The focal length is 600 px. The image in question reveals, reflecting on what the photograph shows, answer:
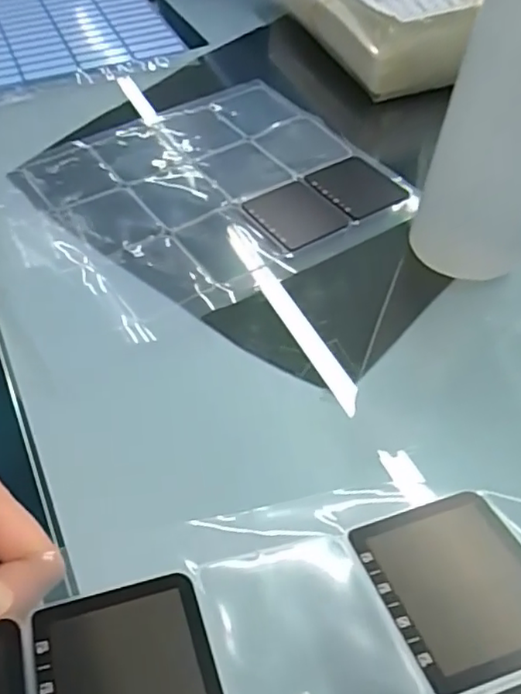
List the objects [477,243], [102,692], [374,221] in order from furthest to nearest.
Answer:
[374,221], [477,243], [102,692]

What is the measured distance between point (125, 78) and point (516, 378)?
403mm

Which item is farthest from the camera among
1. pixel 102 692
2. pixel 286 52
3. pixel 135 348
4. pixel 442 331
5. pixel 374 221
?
pixel 286 52

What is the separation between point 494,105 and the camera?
31.4cm

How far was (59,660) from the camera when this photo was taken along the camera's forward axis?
166 mm

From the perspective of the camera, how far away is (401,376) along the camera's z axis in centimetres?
48.7

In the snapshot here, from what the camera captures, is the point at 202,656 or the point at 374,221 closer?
the point at 202,656

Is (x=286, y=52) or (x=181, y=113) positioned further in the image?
(x=286, y=52)

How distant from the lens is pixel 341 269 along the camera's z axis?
0.372 m

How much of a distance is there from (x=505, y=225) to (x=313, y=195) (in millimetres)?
121

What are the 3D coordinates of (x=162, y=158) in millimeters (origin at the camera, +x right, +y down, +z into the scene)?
(-71, -135, 429)

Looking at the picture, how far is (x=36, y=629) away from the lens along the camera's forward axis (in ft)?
0.561

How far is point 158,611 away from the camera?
17.9 cm

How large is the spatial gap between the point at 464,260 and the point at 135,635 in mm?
283

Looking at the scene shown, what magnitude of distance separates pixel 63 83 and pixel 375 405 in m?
0.374

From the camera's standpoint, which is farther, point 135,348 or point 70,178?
point 70,178

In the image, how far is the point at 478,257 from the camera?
362mm

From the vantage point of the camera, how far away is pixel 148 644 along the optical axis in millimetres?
172

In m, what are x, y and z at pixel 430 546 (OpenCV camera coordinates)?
(0.056, 0.066, 0.205)

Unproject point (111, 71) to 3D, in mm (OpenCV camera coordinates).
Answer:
(-130, -239, 517)

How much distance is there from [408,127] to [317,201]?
16.3cm

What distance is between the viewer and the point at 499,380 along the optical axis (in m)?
0.477

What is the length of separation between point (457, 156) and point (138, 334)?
19.6 centimetres
